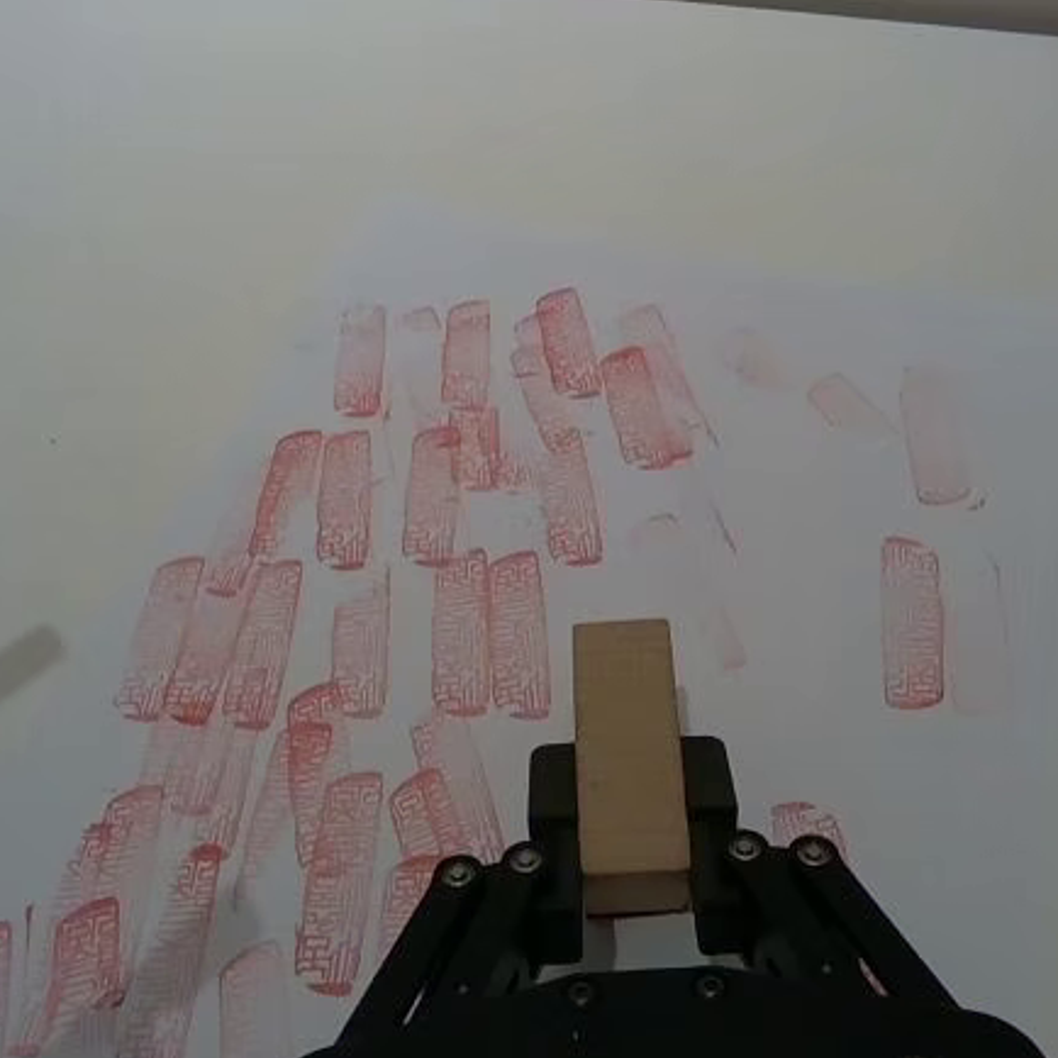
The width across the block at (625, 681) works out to 1.8 cm.
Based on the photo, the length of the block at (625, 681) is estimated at 4.9 cm.
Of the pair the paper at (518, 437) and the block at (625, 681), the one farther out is the paper.
